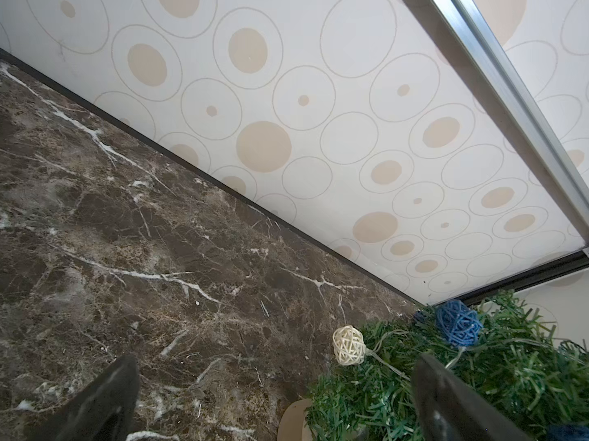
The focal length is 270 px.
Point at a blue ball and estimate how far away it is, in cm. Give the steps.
Location: (463, 323)
Opposite edges: (446, 340), (468, 309)
Span in pixels = √((468 − 446)² + (340 − 309)²) = 38 px
True span ≈ 2.8 cm
Depth = focal length × true span / span in pixels = 270 × 2.8 / 38 = 19.9 cm
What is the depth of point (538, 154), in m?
0.46
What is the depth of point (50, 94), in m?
0.40
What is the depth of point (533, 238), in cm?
65.7
